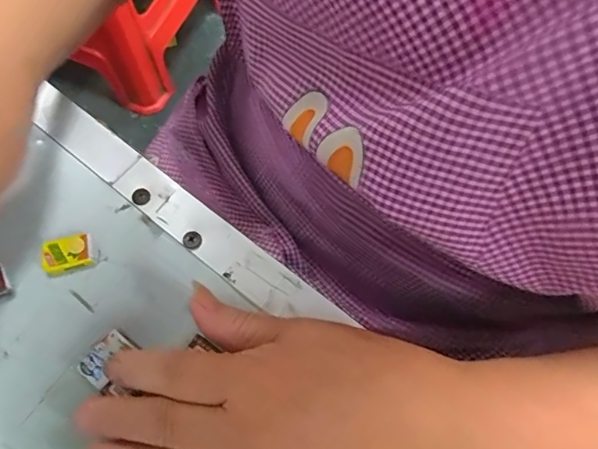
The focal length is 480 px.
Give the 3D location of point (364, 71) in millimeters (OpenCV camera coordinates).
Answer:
(25, -60, 187)

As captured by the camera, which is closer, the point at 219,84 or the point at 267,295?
the point at 267,295

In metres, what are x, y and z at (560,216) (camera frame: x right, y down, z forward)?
(0.088, -0.003, 0.166)

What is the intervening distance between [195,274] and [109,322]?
4.9 centimetres

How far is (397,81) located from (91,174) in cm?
17.5

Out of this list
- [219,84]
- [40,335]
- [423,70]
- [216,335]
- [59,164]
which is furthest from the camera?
[219,84]

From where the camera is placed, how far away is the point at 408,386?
0.607ft

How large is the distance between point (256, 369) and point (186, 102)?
0.785 ft

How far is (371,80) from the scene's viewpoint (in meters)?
0.188

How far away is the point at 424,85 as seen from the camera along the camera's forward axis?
0.564 feet

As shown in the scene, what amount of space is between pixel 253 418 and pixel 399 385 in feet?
0.187

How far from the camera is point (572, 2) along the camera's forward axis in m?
0.135

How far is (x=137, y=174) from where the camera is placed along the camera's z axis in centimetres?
26.3

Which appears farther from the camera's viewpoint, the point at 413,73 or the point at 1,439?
the point at 1,439

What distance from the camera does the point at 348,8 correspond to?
6.68 inches

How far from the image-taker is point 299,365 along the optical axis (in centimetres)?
18.7

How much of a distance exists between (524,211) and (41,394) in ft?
0.742

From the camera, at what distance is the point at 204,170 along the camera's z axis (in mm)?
332

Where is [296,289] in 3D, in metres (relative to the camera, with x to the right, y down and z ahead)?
(-0.001, 0.033, 0.240)

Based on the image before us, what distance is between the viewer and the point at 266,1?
20.0cm

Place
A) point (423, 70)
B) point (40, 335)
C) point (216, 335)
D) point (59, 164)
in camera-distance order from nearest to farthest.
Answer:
point (423, 70) → point (216, 335) → point (40, 335) → point (59, 164)

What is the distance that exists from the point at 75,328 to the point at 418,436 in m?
0.168

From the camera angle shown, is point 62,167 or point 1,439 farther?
point 62,167
